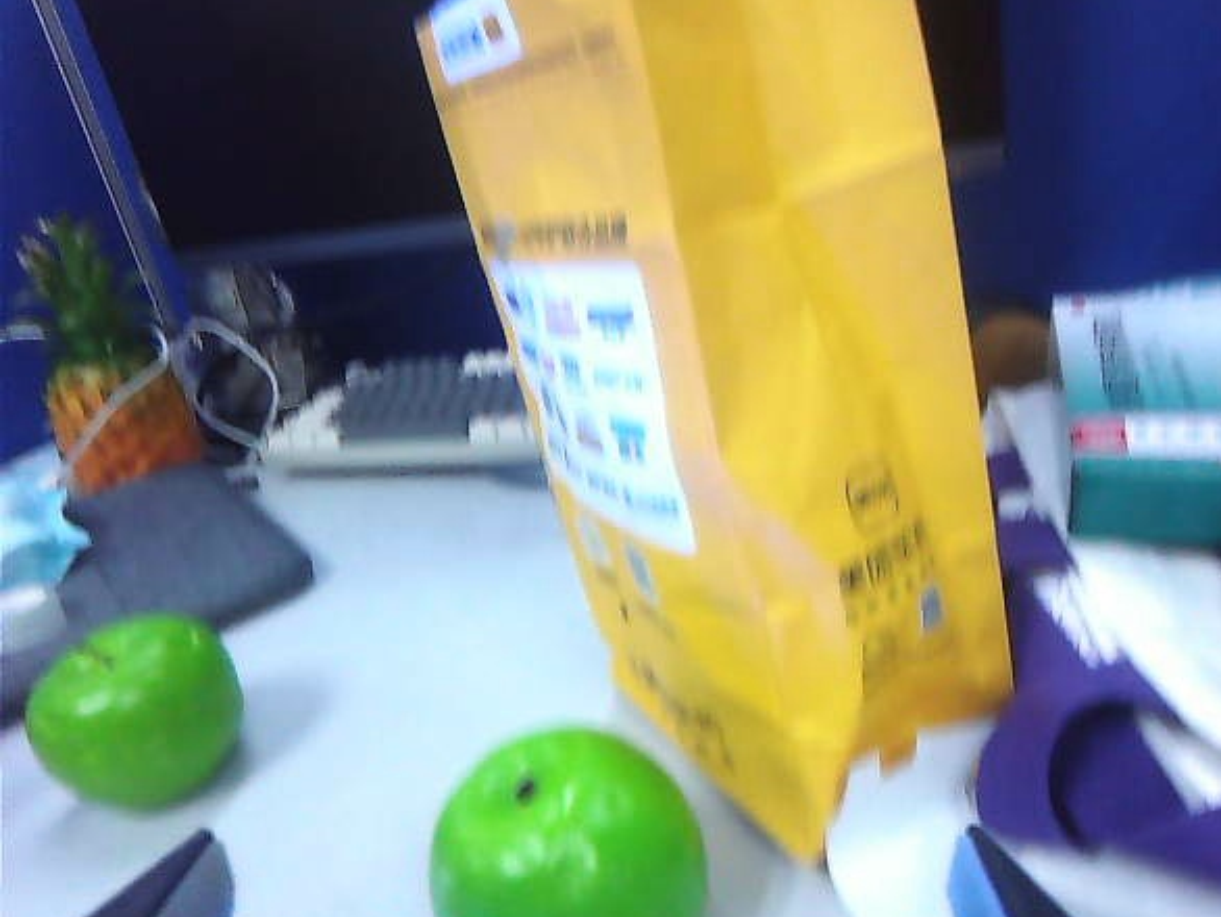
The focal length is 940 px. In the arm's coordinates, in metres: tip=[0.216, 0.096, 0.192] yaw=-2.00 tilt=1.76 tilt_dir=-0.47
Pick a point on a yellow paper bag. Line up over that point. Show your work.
Yellow paper bag: pixel (730, 376)
Spot straight below the gripper: below the image
Gap right in the image ≈ 0.020 m
Gap up in the image ≈ 0.173 m
Image right, in the arm's axes = (cos(yaw), sin(yaw)) = (cos(-2.00), sin(-2.00)) = (-0.416, -0.909)
Image up, in the arm's axes = (-sin(yaw), cos(yaw)) = (0.909, -0.416)
Move = gap right × image right + gap up × image up = 0.020 × (-0.416, -0.909) + 0.173 × (0.909, -0.416) = (0.149, -0.090) m
New position = tip + move = (0.216, 0.096) + (0.149, -0.090) = (0.365, 0.006) m
Distance to move = √(0.149² + (-0.090)²) = 0.174 m
Lined up already (within 0.02 m)? 0.174 ≥ 0.02, so no
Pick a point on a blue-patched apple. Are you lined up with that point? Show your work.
Blue-patched apple: pixel (567, 855)
Spot straight below the gripper: below the image
Gap right in the image ≈ -0.044 m
Gap up in the image ≈ 0.128 m
Image right, in the arm's axes = (cos(yaw), sin(yaw)) = (cos(-2.00), sin(-2.00)) = (-0.416, -0.909)
Image up, in the arm's axes = (-sin(yaw), cos(yaw)) = (0.909, -0.416)
Move = gap right × image right + gap up × image up = -0.044 × (-0.416, -0.909) + 0.128 × (0.909, -0.416) = (0.135, -0.013) m
New position = tip + move = (0.216, 0.096) + (0.135, -0.013) = (0.351, 0.083) m
Distance to move = √(0.135² + (-0.013)²) = 0.136 m
Lined up (within 0.02 m)? 0.136 ≥ 0.02, so no
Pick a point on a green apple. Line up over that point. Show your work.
Green apple: pixel (132, 707)
Spot straight below the gripper: below the image
Gap right in the image ≈ -0.238 m
Gap up in the image ≈ 0.244 m
Image right, in the arm's axes = (cos(yaw), sin(yaw)) = (cos(-2.00), sin(-2.00)) = (-0.416, -0.909)
Image up, in the arm's axes = (-sin(yaw), cos(yaw)) = (0.909, -0.416)
Move = gap right × image right + gap up × image up = -0.238 × (-0.416, -0.909) + 0.244 × (0.909, -0.416) = (0.321, 0.115) m
New position = tip + move = (0.216, 0.096) + (0.321, 0.115) = (0.537, 0.211) m
Distance to move = √(0.321² + 0.115²) = 0.341 m
Lined up already (within 0.02 m)? 0.341 ≥ 0.02, so no
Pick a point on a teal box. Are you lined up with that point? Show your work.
Teal box: pixel (1199, 405)
Spot straight below the gripper: below the image
Gap right in the image ≈ 0.191 m
Gap up in the image ≈ 0.273 m
Image right, in the arm's axes = (cos(yaw), sin(yaw)) = (cos(-2.00), sin(-2.00)) = (-0.416, -0.909)
Image up, in the arm's axes = (-sin(yaw), cos(yaw)) = (0.909, -0.416)
Move = gap right × image right + gap up × image up = 0.191 × (-0.416, -0.909) + 0.273 × (0.909, -0.416) = (0.169, -0.287) m
New position = tip + move = (0.216, 0.096) + (0.169, -0.287) = (0.385, -0.191) m
Distance to move = √(0.169² + (-0.287)²) = 0.333 m
Lined up (within 0.02 m)? 0.333 ≥ 0.02, so no
